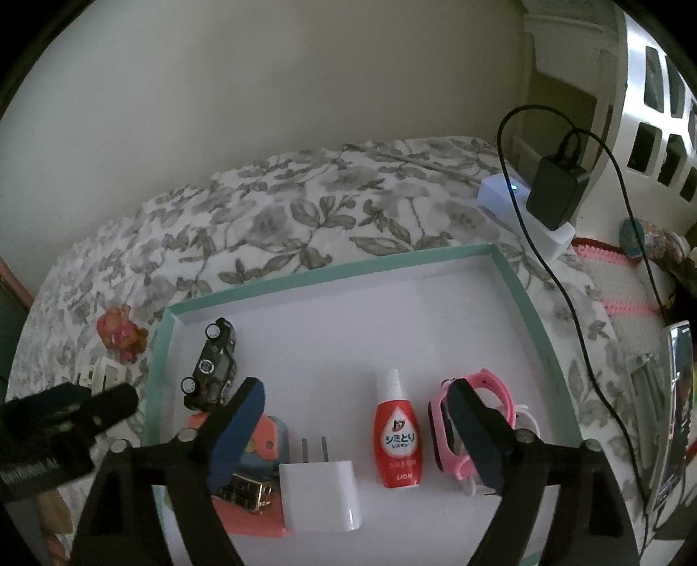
In this picture, how far from the camera is the red bottle located at (398,439)? A rough figure will do.
13 cm
Estimate, in the real 3D scene, the distance from the black toy car located at (213,365) to the pink watch located at (496,388). A rough figure will do.
18 cm
For this image, determine the depth of the black toy car located at (213,365). A rough figure will do.
16 cm
Find the real distance, not the image one, between the red bottle located at (398,439) and the bed located at (305,208). A rough figure will do.
25 cm
closer to camera: the white charger located at (320,496) or the bed located at (305,208)?
the white charger
Does the spot at (247,163) fall at a range of less than 20 cm from the camera?
no
Checking: how far is the pink watch located at (496,388) from my camera right now? A rough figure will do.
14 cm
What distance separates the shallow teal-edged box located at (520,287) from the camera? A rough figure will do.
17 cm
